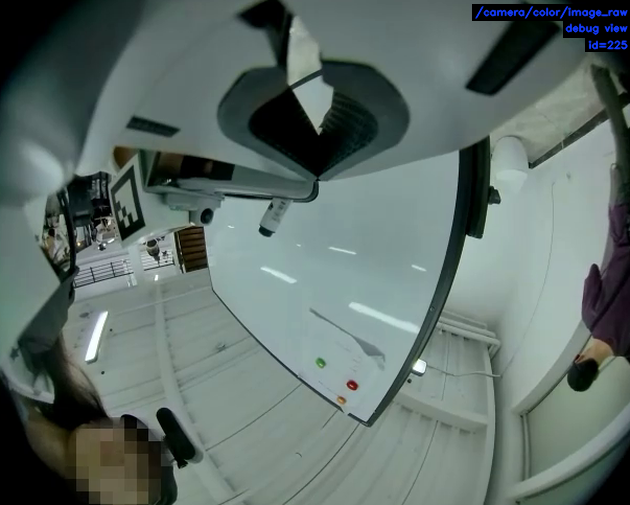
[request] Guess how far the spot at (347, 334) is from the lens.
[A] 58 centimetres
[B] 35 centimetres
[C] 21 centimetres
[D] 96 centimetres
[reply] [C]
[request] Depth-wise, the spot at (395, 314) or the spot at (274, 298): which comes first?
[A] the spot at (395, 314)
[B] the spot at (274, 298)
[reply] [A]
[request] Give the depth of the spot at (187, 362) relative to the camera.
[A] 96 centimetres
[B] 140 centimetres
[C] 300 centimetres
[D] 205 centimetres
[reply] [A]
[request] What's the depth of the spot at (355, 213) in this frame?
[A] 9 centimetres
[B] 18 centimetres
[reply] [B]
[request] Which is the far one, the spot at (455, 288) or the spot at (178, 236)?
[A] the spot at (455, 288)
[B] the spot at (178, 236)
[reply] [B]
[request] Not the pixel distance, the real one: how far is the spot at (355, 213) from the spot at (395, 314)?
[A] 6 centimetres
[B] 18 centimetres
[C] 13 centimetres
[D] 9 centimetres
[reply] [C]
